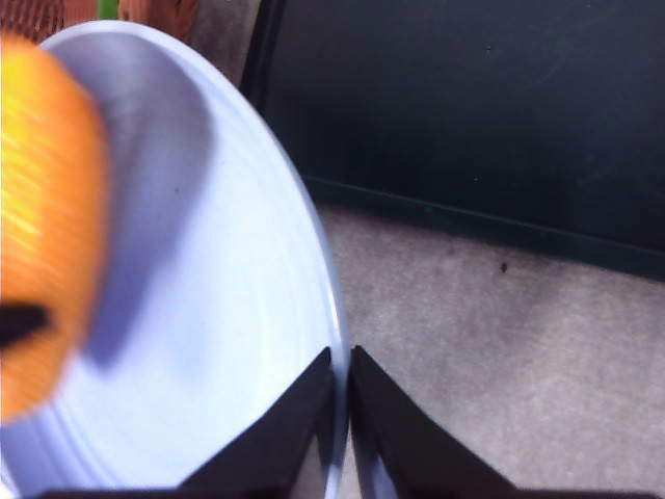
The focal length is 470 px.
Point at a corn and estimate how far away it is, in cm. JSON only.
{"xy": [47, 219], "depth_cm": 14.0}
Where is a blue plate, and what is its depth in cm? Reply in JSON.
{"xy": [208, 312], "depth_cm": 16.8}
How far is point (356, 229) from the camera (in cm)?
23.8
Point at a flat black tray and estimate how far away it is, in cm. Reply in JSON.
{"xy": [467, 115], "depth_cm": 21.5}
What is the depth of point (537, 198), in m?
0.20
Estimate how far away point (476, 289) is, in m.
0.21
